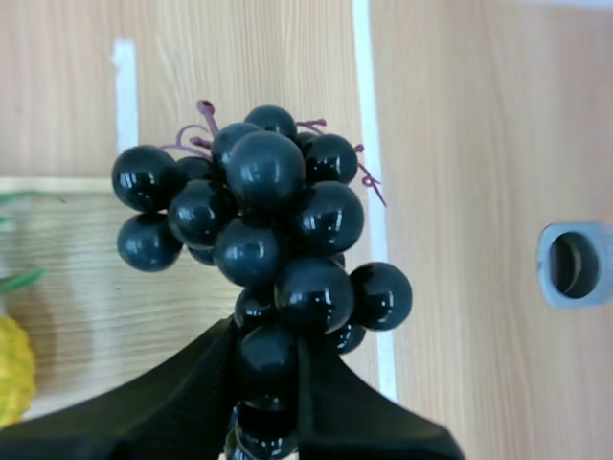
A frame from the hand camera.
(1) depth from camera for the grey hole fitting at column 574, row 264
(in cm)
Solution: around 30.7 cm
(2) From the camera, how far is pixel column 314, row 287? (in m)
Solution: around 0.098 m
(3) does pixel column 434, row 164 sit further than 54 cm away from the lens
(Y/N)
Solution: N
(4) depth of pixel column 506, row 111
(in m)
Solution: around 0.300 m
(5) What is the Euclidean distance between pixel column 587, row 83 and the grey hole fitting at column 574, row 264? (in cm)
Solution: around 15.8 cm
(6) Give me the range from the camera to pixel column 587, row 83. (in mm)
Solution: around 319 mm
